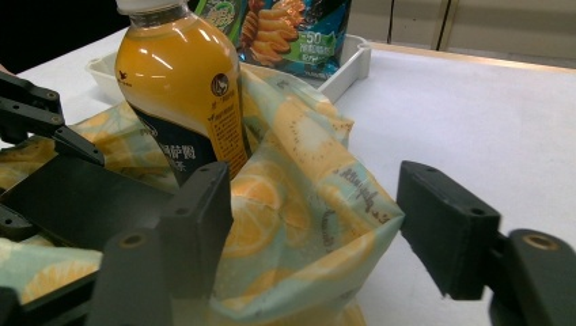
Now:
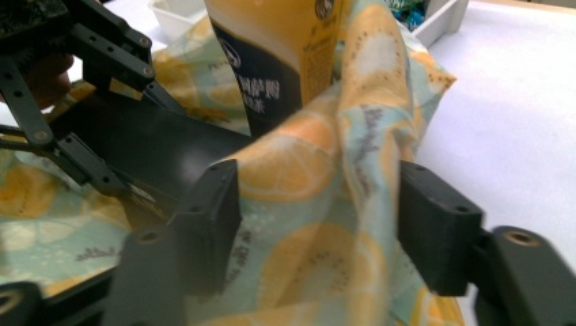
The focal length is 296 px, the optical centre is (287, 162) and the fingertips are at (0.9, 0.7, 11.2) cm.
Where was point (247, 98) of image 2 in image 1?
[170, 160]
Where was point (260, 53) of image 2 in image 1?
[171, 126]
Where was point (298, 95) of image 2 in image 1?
[212, 154]
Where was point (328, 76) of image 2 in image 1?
[238, 135]
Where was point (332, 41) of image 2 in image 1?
[235, 109]
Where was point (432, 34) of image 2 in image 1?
[345, 82]
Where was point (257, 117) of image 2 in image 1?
[180, 174]
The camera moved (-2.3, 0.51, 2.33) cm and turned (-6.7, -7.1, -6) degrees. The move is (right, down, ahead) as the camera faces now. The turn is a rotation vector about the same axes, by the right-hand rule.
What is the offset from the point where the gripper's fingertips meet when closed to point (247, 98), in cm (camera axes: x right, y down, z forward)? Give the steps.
In image 1: (170, 160)
Lens distortion: small
With the camera's turn undone = (170, 160) rotated by (6.7, 7.1, 6) degrees = (212, 116)
Disparity in x = 212 − 247 = -35 px
Pixels from centre = 212 − 287 = -75 px
Depth = (focal length × move right − pixels from centre × move ahead) ÷ disparity = (296 × (-2.3) − (-75) × 2.33) ÷ (-35) = (-680.8 − (-174.75)) ÷ (-35) = -506.05 ÷ (-35) = 14.5 cm
Right of the camera = (x − centre x) × depth ÷ focal length = (247 − 287) × 14.5 ÷ 296 = -2.0 cm
Down from the camera = (y − centre y) × depth ÷ focal length = (98 − 162) × 14.5 ÷ 296 = -3.1 cm
From the fingertips = (right, down, depth) − fingertips = (-2.0, -3.1, 14.5) − (0.9, 0.7, 11.2) = (-2.9, -3.8, 3.3) cm
Between the fingers? no
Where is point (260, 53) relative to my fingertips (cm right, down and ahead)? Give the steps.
In image 1: (171, 126)
Lens distortion: small
With the camera's turn undone = (171, 126) rotated by (6.7, 7.1, 6) degrees = (215, 82)
Disparity in x = 215 − 260 = -45 px
Pixels from centre = 215 − 287 = -72 px
Depth = (focal length × move right − pixels from centre × move ahead) ÷ disparity = (296 × (-2.3) − (-72) × 2.33) ÷ (-45) = (-680.8 − (-167.76)) ÷ (-45) = -513.04 ÷ (-45) = 11.4 cm
Right of the camera = (x − centre x) × depth ÷ focal length = (260 − 287) × 11.4 ÷ 296 = -1.0 cm
Down from the camera = (y − centre y) × depth ÷ focal length = (53 − 162) × 11.4 ÷ 296 = -4.2 cm
From the fingertips = (right, down, depth) − fingertips = (-1.0, -4.2, 11.4) − (0.9, 0.7, 11.2) = (-1.9, -4.9, 0.2) cm
Between the fingers? no
